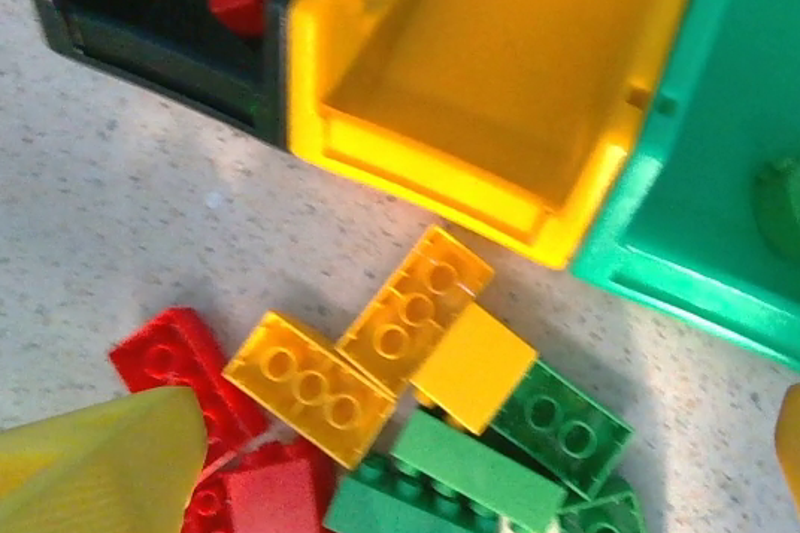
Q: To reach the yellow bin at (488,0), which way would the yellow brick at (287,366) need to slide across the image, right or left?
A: right
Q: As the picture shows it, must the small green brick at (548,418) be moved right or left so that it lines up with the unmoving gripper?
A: left
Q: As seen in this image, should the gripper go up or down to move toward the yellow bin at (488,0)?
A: up
